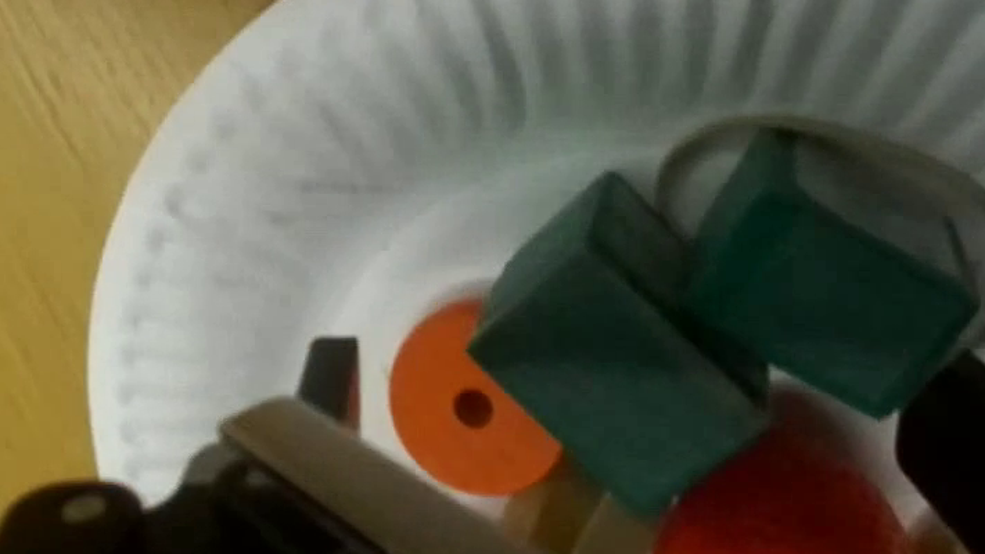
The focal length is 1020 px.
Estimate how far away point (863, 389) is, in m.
0.151
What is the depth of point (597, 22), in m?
0.165
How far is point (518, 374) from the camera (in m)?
0.163
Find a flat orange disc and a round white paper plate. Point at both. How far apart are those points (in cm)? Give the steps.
Flat orange disc: pixel (432, 400), depth ≈ 20.1 cm
Round white paper plate: pixel (244, 198), depth ≈ 19.3 cm
Gap in the image plane ≈ 5.4 cm
Depth gap = 20.1 − 19.3 = 0.8 cm
Distance = √(gap in the image plane² + depth gap²) = √(5.4² + 0.8²) = 5.5 cm
